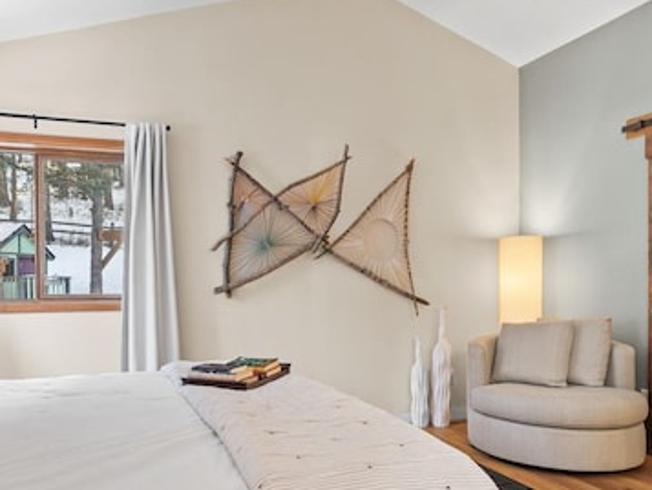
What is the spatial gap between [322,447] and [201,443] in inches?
13.0

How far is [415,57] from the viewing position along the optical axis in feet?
14.4

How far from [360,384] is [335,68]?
2229 millimetres

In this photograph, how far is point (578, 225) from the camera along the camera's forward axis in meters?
4.19

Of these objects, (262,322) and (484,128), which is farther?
(484,128)

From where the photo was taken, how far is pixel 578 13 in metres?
4.03

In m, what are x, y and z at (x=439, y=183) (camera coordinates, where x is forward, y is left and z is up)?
(4.41, -0.82, 0.44)

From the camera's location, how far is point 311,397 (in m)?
1.85

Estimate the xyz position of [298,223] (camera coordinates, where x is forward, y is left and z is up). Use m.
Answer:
(3.94, 0.20, 0.14)

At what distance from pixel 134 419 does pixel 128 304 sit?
1826mm

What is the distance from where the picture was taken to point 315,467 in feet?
4.01

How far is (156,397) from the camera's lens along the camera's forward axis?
1.97m

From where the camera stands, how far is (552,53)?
14.7 feet

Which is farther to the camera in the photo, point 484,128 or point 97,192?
point 484,128

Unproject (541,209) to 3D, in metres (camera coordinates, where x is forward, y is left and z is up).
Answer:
(4.47, -1.57, 0.25)

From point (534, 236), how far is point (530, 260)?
185 mm

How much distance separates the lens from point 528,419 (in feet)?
10.5

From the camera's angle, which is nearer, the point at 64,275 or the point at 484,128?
the point at 64,275

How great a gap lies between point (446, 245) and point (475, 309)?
1.78 feet

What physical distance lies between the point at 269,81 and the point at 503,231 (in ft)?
6.95

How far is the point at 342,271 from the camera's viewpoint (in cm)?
406
